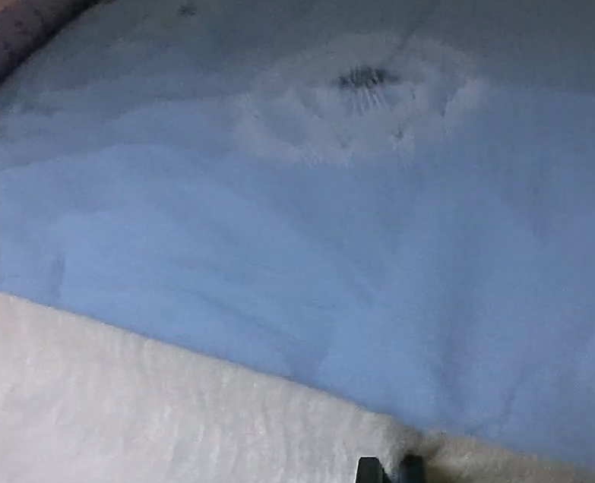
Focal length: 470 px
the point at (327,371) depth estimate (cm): 19.2
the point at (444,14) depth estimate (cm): 38.7
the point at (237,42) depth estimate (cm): 44.0
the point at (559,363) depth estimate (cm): 16.2
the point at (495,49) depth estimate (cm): 32.3
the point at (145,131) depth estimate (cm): 37.0
